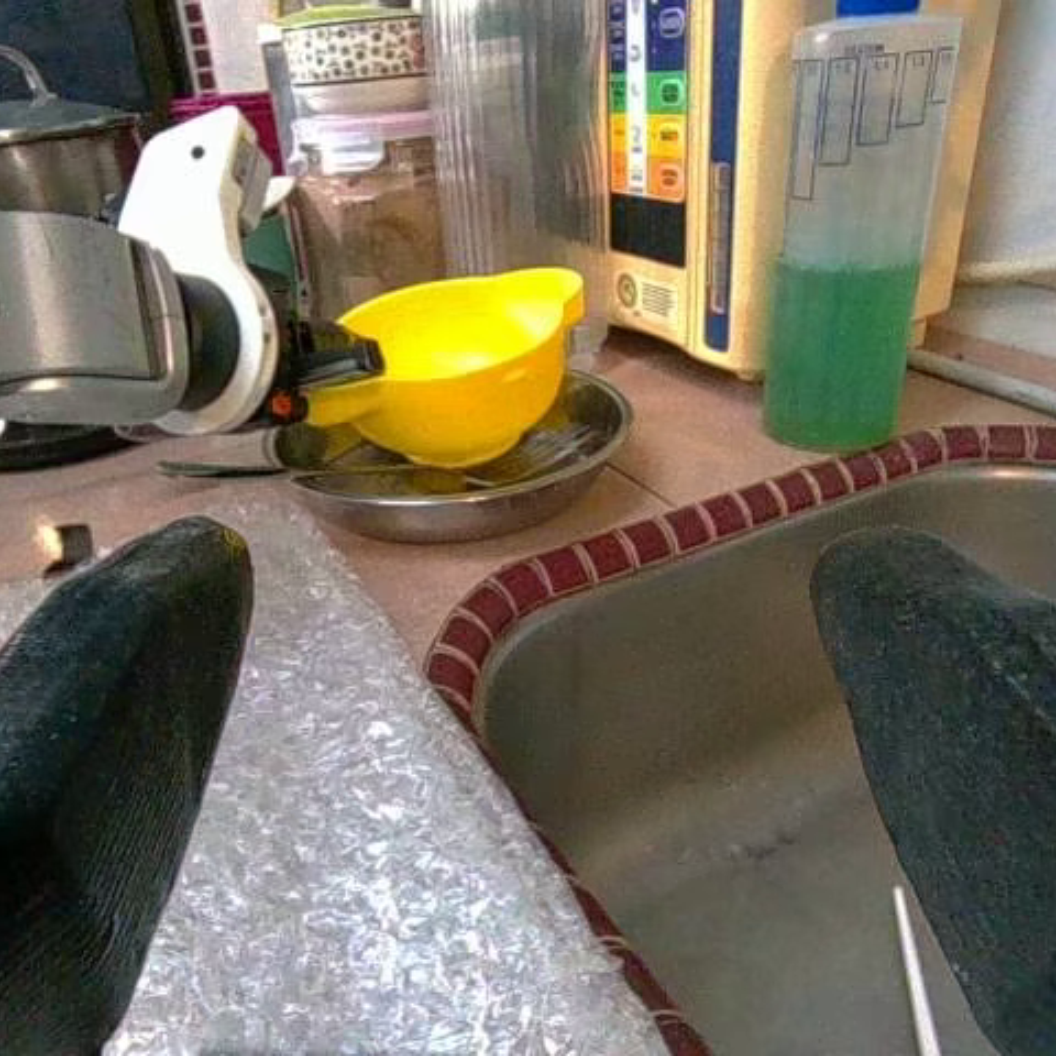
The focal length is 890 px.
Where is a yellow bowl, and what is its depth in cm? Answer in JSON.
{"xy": [474, 346], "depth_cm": 41.7}
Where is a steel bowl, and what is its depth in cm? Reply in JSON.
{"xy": [401, 507], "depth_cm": 33.5}
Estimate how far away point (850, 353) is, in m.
0.371
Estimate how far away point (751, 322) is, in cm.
41.5
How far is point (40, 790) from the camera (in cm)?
5.8
